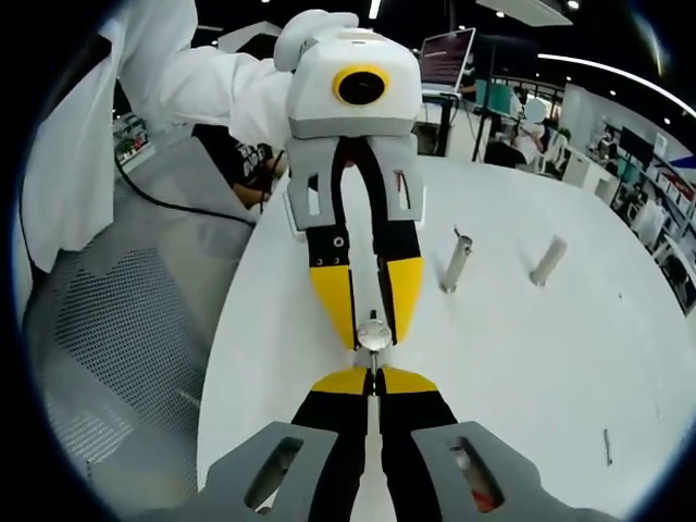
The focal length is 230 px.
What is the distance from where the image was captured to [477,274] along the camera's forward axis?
0.240m

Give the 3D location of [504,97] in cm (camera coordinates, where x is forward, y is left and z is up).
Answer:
(113.9, -107.5, 128.1)

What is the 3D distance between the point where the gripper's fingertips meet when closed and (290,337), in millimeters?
90

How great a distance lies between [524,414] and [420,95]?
243 millimetres

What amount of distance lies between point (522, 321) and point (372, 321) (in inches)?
6.96

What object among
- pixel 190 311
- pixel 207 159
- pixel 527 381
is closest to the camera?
pixel 527 381

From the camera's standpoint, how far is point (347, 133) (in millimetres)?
123

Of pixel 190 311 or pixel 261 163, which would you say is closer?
pixel 190 311

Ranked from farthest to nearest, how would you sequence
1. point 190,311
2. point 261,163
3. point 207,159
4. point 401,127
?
point 261,163 → point 207,159 → point 190,311 → point 401,127

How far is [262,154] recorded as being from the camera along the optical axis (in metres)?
0.805

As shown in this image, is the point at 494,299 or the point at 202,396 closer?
the point at 202,396

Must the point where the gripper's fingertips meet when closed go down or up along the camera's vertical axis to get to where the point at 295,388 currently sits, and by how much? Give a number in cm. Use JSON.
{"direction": "down", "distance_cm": 3.2}

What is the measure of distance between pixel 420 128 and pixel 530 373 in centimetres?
266.3

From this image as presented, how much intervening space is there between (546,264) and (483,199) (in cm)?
20.4

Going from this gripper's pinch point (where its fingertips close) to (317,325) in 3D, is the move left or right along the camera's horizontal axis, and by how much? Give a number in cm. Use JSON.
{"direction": "left", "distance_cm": 4.4}

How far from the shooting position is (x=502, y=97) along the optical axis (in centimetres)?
114.3

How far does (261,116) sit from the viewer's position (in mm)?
164

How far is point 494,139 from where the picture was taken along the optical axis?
5.797ft

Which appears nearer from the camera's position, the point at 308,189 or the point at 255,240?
the point at 308,189

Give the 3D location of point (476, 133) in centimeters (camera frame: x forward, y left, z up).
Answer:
(163.7, -103.1, 119.6)

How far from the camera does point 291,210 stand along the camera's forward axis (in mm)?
122

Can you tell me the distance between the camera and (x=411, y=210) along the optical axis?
0.127 m

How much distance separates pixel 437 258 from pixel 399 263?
15.1 cm

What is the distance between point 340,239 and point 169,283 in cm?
20.0

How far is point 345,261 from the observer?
0.389ft

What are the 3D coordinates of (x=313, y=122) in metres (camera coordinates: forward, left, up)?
(0.109, 0.027, 0.080)

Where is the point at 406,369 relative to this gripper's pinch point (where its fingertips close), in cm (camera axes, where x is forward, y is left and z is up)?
(4.2, -3.1, -2.0)
